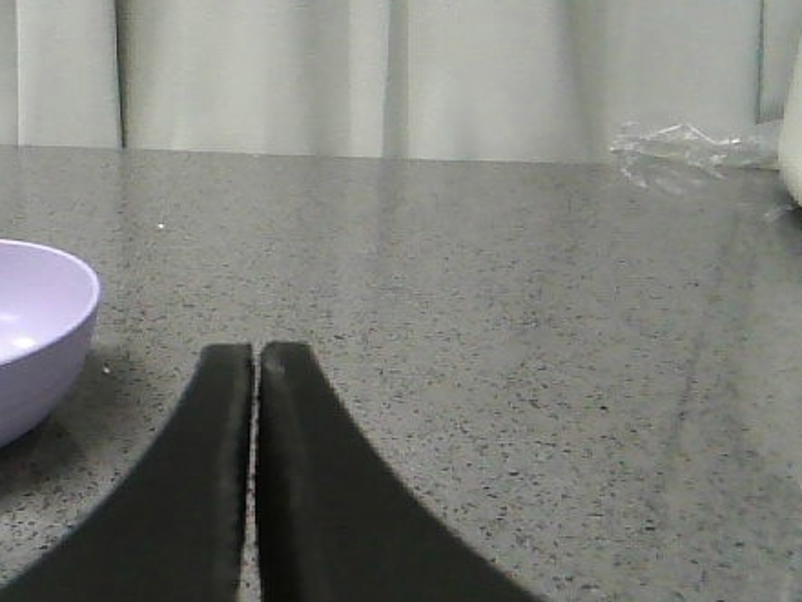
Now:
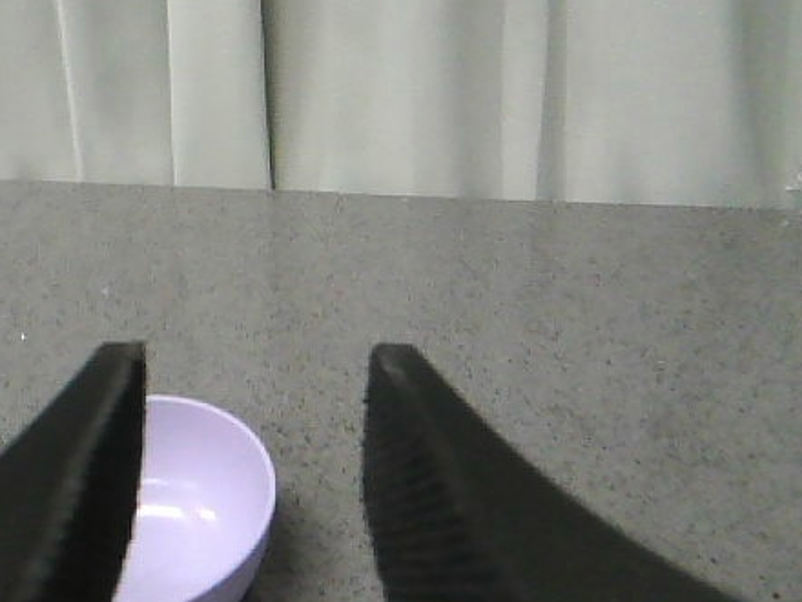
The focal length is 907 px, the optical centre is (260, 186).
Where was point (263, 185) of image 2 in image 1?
[113, 144]
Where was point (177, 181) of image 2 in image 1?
[22, 140]
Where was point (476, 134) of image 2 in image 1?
[325, 94]
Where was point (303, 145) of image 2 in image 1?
[155, 105]
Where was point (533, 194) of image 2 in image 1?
[379, 155]
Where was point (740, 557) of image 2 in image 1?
[572, 386]
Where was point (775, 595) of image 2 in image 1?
[606, 410]
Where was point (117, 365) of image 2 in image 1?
on the gripper
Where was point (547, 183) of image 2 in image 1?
[393, 145]
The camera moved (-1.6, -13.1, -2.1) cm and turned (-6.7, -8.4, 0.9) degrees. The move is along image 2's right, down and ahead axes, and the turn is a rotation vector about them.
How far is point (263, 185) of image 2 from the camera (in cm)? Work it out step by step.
In image 1: (113, 144)
Lens distortion: small
Corrected for the turn = (113, 144) rotated by (6.7, 8.4, -0.9) degrees = (245, 39)
Disparity in y = 39 - 185 = -146 px
Pixels from centre = 39 - 186 = -147 px
Depth = (focal length × move down - pixels from centre × move ahead) / disparity = (907 × (-13.1) - (-147) × (-2.1)) / (-146) = (-11881.7 - 308.7) / (-146) = -12190.4 / (-146) = 83.5 cm
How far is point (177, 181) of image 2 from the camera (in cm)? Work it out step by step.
In image 1: (22, 140)
Lens distortion: small
Corrected for the turn = (22, 140) rotated by (6.7, 8.4, -0.9) degrees = (156, 38)
Disparity in y = 38 - 181 = -143 px
Pixels from centre = 38 - 186 = -148 px
Depth = (focal length × move down - pixels from centre × move ahead) / disparity = (907 × (-13.1) - (-148) × (-2.1)) / (-143) = (-11881.7 - 310.8) / (-143) = -12192.5 / (-143) = 85.3 cm
